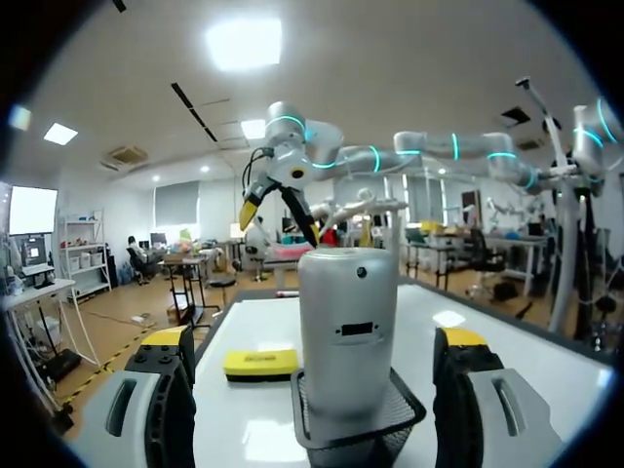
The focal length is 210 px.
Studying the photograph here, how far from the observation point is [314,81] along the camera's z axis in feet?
6.01

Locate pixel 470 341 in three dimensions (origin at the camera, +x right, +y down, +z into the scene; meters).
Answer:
(0.066, 0.043, 0.063)

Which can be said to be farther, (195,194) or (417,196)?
(417,196)

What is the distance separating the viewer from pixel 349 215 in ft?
5.50

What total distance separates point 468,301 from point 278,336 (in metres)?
0.50

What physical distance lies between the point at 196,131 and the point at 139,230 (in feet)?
10.02

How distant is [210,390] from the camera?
0.20m

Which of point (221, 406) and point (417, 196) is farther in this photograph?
point (417, 196)

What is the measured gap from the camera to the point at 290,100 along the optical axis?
221.3cm

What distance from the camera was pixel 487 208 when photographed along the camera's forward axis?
2926mm

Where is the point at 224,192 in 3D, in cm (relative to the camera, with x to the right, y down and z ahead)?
(-221.3, -116.8, 453.0)

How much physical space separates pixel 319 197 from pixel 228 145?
8.440 feet

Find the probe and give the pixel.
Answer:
[348, 332]

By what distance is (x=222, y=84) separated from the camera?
5.281ft

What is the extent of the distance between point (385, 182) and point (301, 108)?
3.21 meters

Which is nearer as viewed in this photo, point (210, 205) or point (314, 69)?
point (314, 69)

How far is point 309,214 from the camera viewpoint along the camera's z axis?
41.1 cm

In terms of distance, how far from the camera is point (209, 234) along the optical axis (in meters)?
4.42
